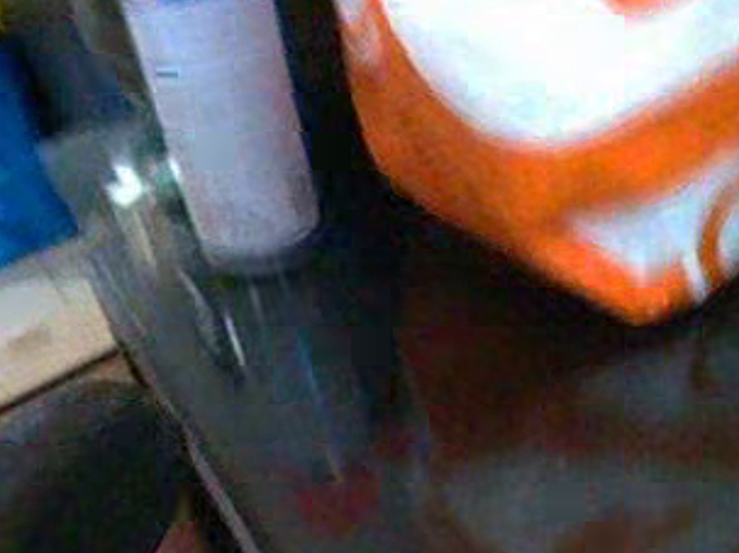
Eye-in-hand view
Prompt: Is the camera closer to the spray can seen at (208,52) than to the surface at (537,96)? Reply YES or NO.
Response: NO

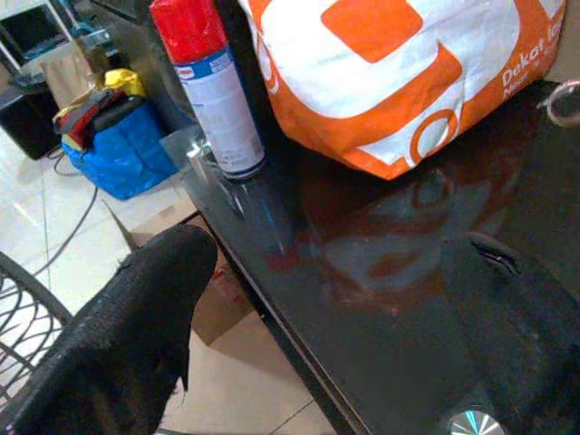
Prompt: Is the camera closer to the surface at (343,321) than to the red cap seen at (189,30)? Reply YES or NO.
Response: YES

